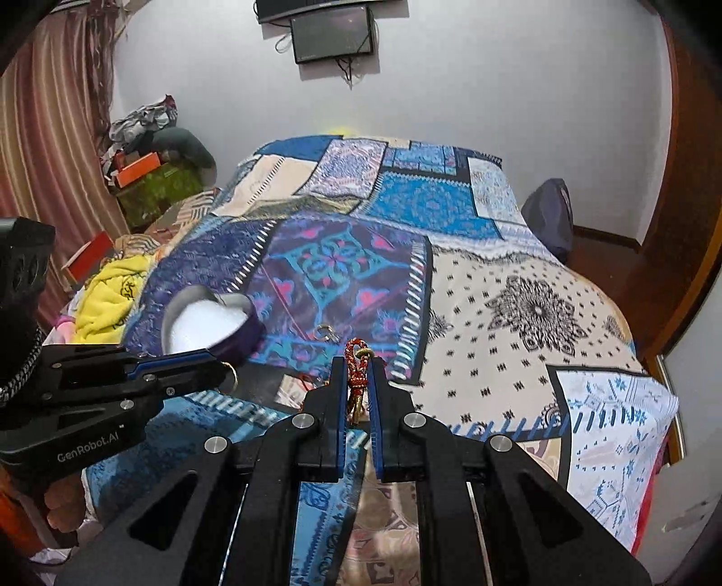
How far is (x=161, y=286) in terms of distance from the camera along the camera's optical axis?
0.312 metres

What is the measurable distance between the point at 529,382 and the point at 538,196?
1.484 m

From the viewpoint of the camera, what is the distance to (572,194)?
1193 millimetres

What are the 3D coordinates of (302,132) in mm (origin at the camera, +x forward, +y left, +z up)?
(1351, 279, 935)

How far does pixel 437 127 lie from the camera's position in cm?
119.7

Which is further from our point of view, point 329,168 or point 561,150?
point 561,150

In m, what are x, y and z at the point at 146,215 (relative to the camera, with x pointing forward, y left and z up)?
(1.335, 1.280, 0.519)

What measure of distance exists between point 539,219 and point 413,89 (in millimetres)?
911

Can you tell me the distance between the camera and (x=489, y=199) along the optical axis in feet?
1.871

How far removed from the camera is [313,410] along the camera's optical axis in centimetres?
8.6

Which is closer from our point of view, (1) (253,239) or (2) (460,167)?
(1) (253,239)

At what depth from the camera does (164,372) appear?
12.1 cm

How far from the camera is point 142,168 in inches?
44.32

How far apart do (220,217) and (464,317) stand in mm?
494

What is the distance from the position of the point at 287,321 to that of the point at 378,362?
0.583ft

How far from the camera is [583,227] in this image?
1299 millimetres

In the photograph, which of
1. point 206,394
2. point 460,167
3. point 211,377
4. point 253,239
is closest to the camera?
point 211,377

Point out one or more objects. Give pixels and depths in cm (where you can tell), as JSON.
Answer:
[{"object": "red-and-gold braided bracelet", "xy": [356, 369]}, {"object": "dark bag", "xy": [548, 217], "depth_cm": 111.1}, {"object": "bed", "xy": [519, 316], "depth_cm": 20.1}]
